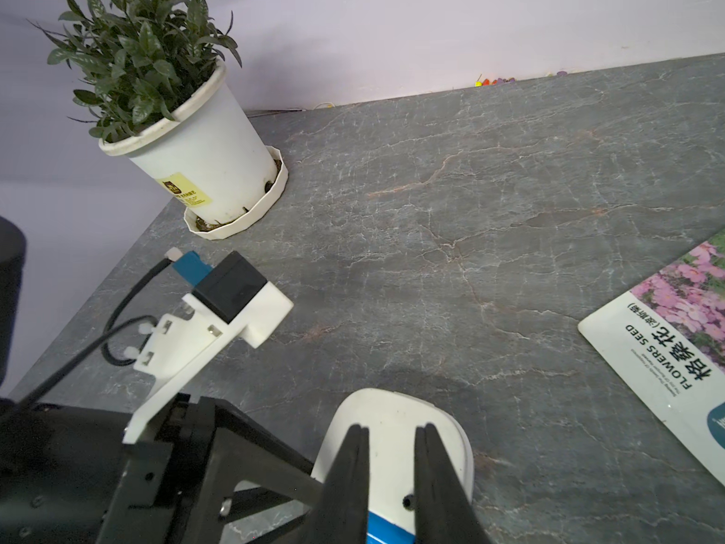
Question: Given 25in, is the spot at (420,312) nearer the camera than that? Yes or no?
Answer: Yes.

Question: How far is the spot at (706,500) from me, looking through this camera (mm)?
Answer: The spot at (706,500) sits about 146mm away.

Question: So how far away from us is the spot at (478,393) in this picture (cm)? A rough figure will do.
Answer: 22cm, roughly.

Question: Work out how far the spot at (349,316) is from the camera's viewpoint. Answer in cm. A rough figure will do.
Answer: It's 29cm away.

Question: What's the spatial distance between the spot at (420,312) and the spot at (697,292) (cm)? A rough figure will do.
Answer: About 19cm, straight-line.

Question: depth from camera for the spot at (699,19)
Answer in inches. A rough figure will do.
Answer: Roughly 11in.

